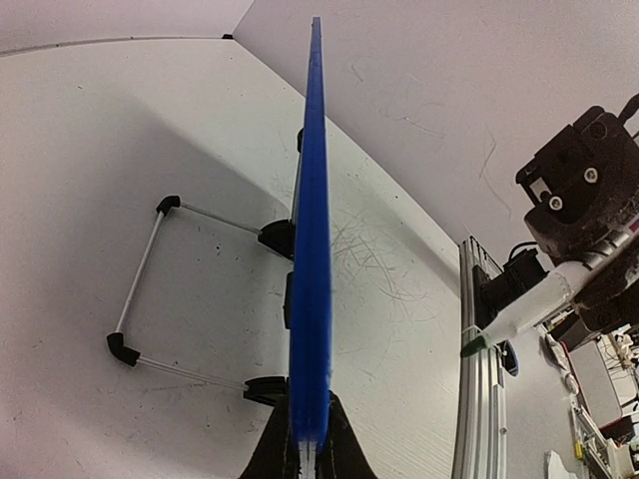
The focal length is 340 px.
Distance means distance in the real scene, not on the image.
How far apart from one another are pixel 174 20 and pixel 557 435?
1124 millimetres

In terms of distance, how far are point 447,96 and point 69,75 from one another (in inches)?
26.08

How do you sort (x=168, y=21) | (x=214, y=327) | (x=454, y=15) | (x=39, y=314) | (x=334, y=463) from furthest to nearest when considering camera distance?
(x=454, y=15), (x=168, y=21), (x=214, y=327), (x=39, y=314), (x=334, y=463)

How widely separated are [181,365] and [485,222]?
0.706 m

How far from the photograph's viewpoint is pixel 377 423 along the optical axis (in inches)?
11.21

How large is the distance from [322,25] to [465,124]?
0.375 meters

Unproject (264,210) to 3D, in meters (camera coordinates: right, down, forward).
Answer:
(-0.053, -0.026, 0.380)

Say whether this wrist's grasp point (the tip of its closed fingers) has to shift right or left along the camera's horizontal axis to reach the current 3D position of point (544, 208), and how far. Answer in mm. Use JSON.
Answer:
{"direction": "right", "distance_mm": 103}

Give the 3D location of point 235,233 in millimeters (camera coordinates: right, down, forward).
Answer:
(-74, 0, 329)

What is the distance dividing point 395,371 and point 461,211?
490 millimetres

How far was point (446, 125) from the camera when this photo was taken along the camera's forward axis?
65.4 cm

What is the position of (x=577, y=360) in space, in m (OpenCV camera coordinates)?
(1.216, 0.581, 1.145)

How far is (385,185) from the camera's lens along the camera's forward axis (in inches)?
26.07

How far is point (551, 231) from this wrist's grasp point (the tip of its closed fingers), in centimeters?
10.6

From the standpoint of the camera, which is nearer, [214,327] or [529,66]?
[214,327]

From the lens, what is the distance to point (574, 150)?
125mm

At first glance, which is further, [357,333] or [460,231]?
[460,231]

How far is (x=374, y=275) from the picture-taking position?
437 mm

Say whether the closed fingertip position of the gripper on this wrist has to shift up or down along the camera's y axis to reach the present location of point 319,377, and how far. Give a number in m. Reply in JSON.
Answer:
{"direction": "up", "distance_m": 0.029}

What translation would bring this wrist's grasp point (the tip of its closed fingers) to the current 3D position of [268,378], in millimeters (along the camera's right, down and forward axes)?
(-32, 56, 142)

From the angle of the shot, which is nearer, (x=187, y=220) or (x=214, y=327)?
(x=214, y=327)

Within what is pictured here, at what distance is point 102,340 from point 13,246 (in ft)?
0.315

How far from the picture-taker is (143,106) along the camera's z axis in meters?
0.356

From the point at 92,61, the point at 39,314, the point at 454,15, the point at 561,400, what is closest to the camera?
the point at 39,314

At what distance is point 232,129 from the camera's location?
17.41 inches

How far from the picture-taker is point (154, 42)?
0.467 meters

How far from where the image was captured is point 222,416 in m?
0.209
